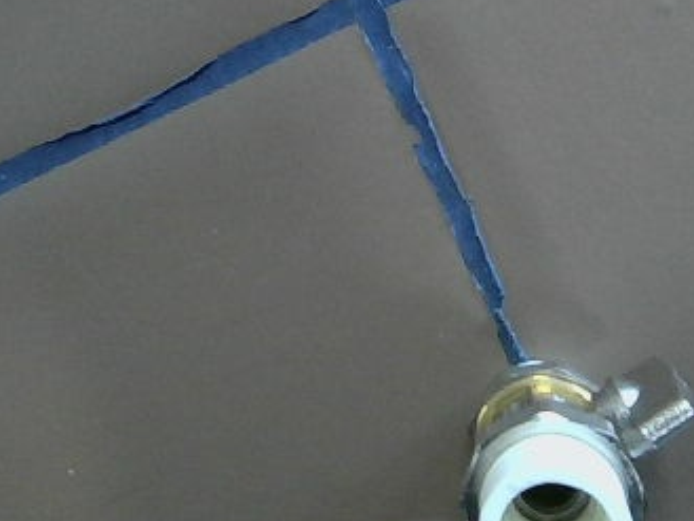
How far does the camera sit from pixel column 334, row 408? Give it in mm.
The camera is 317 mm from pixel column 334, row 408.
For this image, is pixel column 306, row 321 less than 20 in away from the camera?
yes
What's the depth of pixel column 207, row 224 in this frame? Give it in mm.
It's about 317 mm away.
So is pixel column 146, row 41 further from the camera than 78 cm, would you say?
no
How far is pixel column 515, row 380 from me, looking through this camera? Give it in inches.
Its depth is about 11.5 in.
